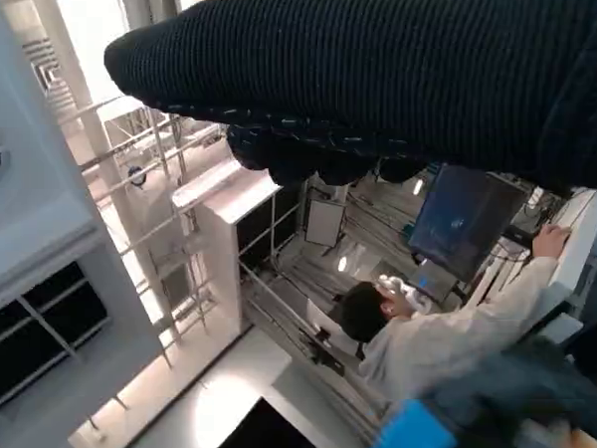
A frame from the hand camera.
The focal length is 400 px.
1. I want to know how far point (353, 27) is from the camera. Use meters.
Roughly 0.063 m.
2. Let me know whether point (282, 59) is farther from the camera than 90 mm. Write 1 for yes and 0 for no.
0
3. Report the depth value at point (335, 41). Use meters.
0.064 m, roughly.
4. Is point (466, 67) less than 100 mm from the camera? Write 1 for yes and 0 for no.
1
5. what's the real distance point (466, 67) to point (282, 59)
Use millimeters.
The distance is about 30 mm.
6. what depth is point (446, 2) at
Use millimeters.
It's roughly 58 mm from the lens.
